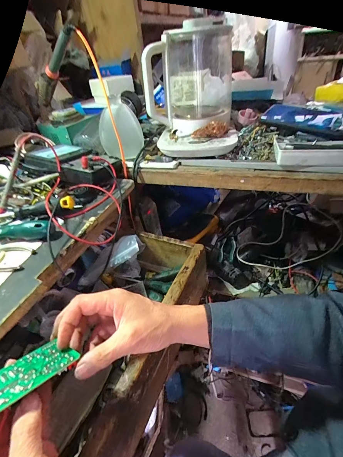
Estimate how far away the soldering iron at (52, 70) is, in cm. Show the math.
Edge pixels: (66, 23), (39, 104)
Physical size across the view ≈ 18.1 cm
Apparent size = sqrt((66 - 39)^2 + (104 - 23)^2) = 85 px
Focal length ≈ 250 px
Depth = focal length * physical size / apparent size = 250 * 18.1 / 85 = 53.2 cm
